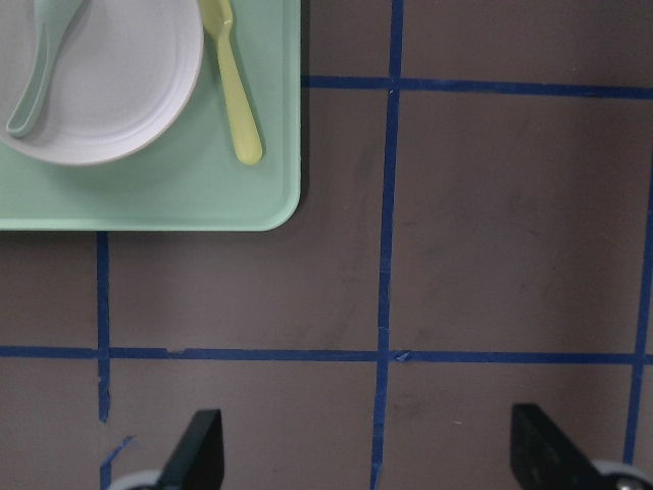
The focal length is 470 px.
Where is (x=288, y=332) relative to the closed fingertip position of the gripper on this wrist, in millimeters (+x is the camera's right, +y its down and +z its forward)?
(-47, 17, 255)

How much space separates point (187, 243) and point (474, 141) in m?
0.261

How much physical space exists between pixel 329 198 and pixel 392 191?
55 mm

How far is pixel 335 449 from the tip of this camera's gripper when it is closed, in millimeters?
297

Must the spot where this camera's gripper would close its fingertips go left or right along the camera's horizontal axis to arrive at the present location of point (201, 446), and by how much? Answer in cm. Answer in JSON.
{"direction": "left", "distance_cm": 4.5}

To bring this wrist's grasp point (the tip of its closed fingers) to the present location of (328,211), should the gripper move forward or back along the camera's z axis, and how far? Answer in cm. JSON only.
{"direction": "forward", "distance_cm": 24.6}

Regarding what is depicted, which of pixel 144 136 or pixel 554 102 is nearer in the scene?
pixel 144 136

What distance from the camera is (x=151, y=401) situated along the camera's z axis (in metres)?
0.417

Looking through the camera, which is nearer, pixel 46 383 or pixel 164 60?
pixel 164 60

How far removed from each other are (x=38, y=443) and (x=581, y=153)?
539mm

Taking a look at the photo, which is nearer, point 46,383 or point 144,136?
point 144,136

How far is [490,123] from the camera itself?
40.5 centimetres

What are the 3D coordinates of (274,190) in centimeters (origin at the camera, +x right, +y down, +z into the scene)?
(-4.5, -4.8, 40.1)

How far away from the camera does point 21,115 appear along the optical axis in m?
0.382

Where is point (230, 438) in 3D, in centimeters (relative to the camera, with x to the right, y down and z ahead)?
(-8.8, 17.2, 42.4)

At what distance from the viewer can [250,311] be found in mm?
412

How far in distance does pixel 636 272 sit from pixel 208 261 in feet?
1.244

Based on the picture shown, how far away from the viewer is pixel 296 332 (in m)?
0.416

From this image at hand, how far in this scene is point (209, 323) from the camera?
0.412m

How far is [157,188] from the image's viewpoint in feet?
1.305

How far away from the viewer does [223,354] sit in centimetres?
41.5

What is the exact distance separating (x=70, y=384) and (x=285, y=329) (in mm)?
193

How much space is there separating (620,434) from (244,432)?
34.9cm

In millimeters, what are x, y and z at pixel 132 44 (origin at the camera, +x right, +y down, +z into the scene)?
(-159, -164, 383)

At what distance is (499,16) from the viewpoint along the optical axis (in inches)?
15.59
